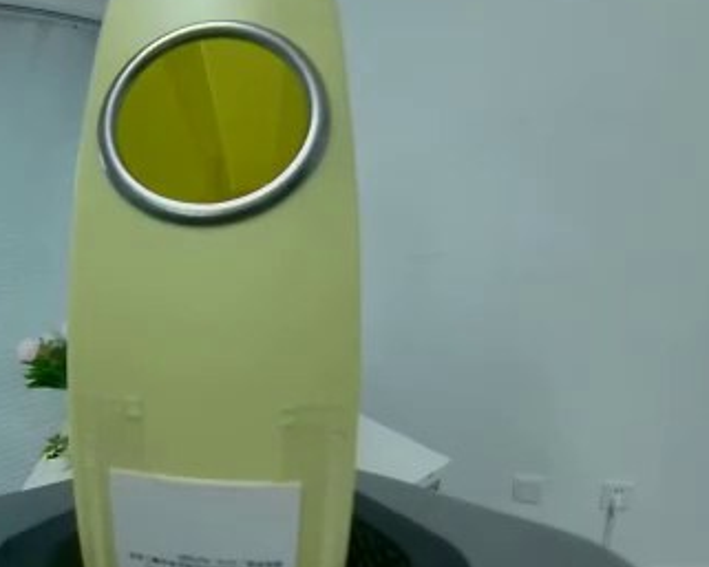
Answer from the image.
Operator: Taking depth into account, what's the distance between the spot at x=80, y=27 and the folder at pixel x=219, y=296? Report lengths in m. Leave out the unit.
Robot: 1.815
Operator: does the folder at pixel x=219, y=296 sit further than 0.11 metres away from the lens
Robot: no
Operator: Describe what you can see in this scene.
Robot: A tall yellow-green object, which looks like a file holder, fills much of the view, with a metal-rimmed round opening near its top and a white label near its bottom. Behind it are a pale wall, part of a white table and some flowers on the left. Dark grey and black parts, likely the gripper, show along the bottom edge.
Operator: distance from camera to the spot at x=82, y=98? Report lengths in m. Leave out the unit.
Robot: 0.949
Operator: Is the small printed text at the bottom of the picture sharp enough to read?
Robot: No, it's too blurry
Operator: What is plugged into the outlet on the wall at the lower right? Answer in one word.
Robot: Cable
